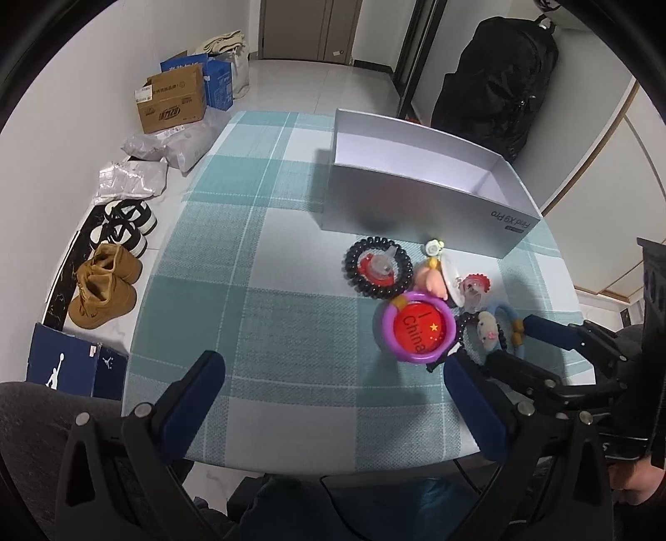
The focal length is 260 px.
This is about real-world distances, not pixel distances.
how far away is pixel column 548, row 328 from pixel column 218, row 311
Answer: 25 centimeters
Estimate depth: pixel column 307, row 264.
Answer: 18 centimeters
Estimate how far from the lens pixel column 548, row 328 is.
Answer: 15 centimeters
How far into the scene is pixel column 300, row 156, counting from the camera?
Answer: 24 centimeters
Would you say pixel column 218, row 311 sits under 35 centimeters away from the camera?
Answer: Yes
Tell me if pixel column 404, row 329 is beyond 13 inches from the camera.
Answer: No
